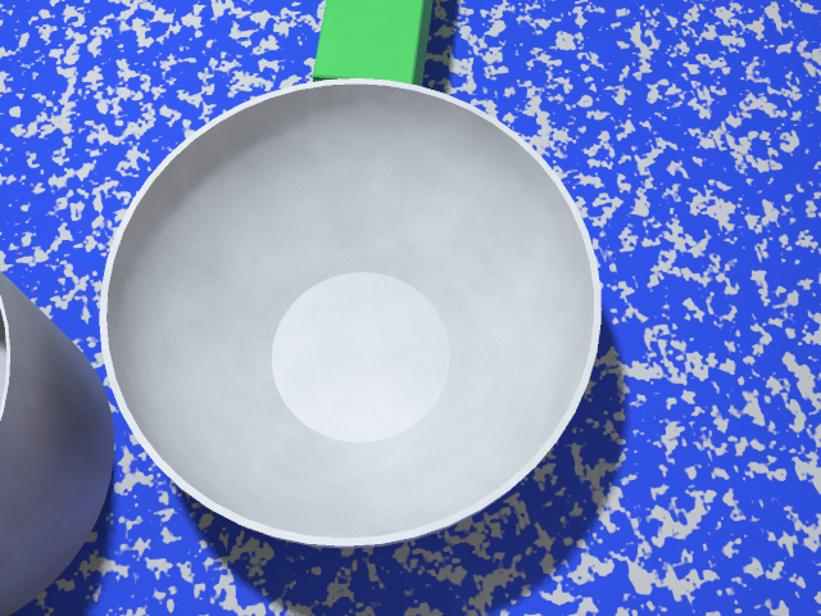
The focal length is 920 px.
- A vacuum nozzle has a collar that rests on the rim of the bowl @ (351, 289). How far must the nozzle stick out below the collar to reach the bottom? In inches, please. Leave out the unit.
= 3
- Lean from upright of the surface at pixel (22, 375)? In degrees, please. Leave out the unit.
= 0
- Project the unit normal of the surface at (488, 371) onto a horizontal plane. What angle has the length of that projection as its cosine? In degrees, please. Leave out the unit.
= 50
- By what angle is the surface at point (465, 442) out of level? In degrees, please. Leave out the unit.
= 42
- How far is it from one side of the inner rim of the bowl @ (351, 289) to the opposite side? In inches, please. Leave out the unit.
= 6
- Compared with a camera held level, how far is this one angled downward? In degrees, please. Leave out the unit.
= 69
